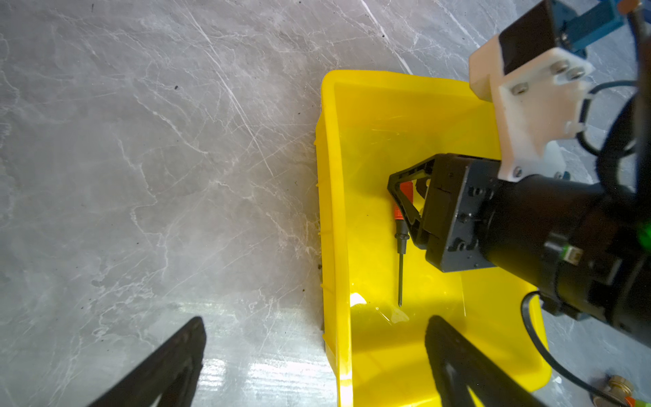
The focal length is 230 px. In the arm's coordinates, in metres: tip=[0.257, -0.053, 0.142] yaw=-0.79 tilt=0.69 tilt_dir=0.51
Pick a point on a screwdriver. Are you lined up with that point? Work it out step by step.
Screwdriver: at (401, 243)
Spot straight below the gripper: (288, 285)
Gap right in the picture ≈ 0.117 m
Gap up in the picture ≈ 0.037 m
Picture right, in the arm's axes = (cos(yaw), sin(yaw)) = (cos(-0.79), sin(-0.79)) = (0.704, -0.710)
Picture up, in the arm's axes = (-sin(yaw), cos(yaw)) = (0.710, 0.704)
Move = gap right × picture right + gap up × picture up = 0.117 × (0.704, -0.710) + 0.037 × (0.710, 0.704) = (0.109, -0.057) m
Goal = tip + move = (0.257, -0.053) + (0.109, -0.057) = (0.366, -0.110) m
Length of the move = √(0.109² + (-0.057)²) = 0.123 m
Lined up (within 0.02 m)? 0.123 ≥ 0.02, so no
